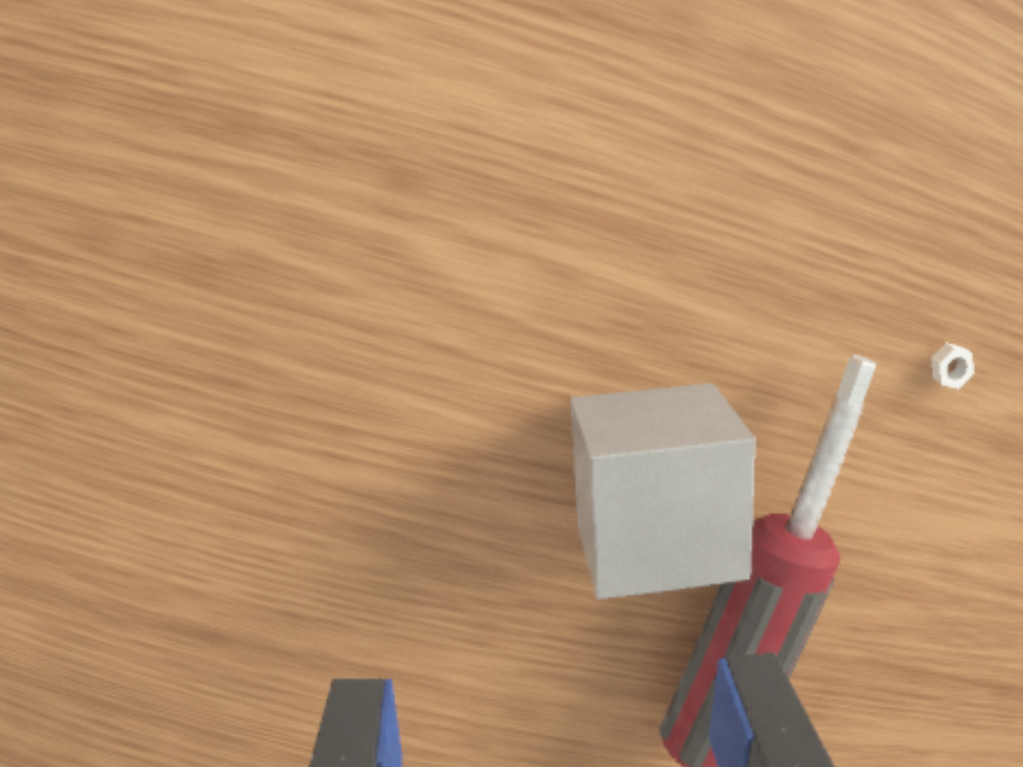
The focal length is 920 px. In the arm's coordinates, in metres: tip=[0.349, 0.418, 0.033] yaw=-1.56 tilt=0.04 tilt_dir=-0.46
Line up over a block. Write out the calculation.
Block: at (662, 490)
Where the gripper would land: (528, 530)
Offset right in the image ~ 0.025 m
Offset up in the image ~ 0.026 m
Image right, in the arm's axes = (cos(yaw), sin(yaw)) = (cos(-1.56), sin(-1.56)) = (0.011, -1.000)
Image up, in the arm's axes = (-sin(yaw), cos(yaw)) = (1.000, 0.011)
Move = offset right * image right + offset up * image up = 0.025 * (0.011, -1.000) + 0.026 * (1.000, 0.011) = (0.026, -0.025) m
Target = tip + move = (0.349, 0.418) + (0.026, -0.025) = (0.375, 0.393) m
Length of the move = sqrt(0.026**2 + (-0.025)**2) = 0.036 m
Lined up before the move (within 0.02 m)? 0.036 >= 0.02, so no
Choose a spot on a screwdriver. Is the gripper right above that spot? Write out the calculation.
Screwdriver: at (772, 587)
Where the gripper would land: (528, 530)
Offset right in the image ~ 0.055 m
Offset up in the image ~ -0.007 m
Image right, in the arm's axes = (cos(yaw), sin(yaw)) = (cos(-1.56), sin(-1.56)) = (0.011, -1.000)
Image up, in the arm's axes = (-sin(yaw), cos(yaw)) = (1.000, 0.011)
Move = offset right * image right + offset up * image up = 0.055 * (0.011, -1.000) + (-0.007) * (1.000, 0.011) = (-0.006, -0.055) m
Target = tip + move = (0.349, 0.418) + (-0.006, -0.055) = (0.343, 0.363) m
Length of the move = sqrt((-0.006)**2 + (-0.055)**2) = 0.055 m
Lined up (within 0.02 m)? 0.055 >= 0.02, so no
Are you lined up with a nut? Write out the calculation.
Nut: at (960, 371)
Where the gripper would land: (528, 530)
Offset right in the image ~ 0.110 m
Offset up in the image ~ 0.035 m
Image right, in the arm's axes = (cos(yaw), sin(yaw)) = (cos(-1.56), sin(-1.56)) = (0.011, -1.000)
Image up, in the arm's axes = (-sin(yaw), cos(yaw)) = (1.000, 0.011)
Move = offset right * image right + offset up * image up = 0.110 * (0.011, -1.000) + 0.035 * (1.000, 0.011) = (0.036, -0.110) m
Target = tip + move = (0.349, 0.418) + (0.036, -0.110) = (0.385, 0.308) m
Length of the move = sqrt(0.036**2 + (-0.110)**2) = 0.116 m
Lined up (within 0.02 m)? 0.116 >= 0.02, so no
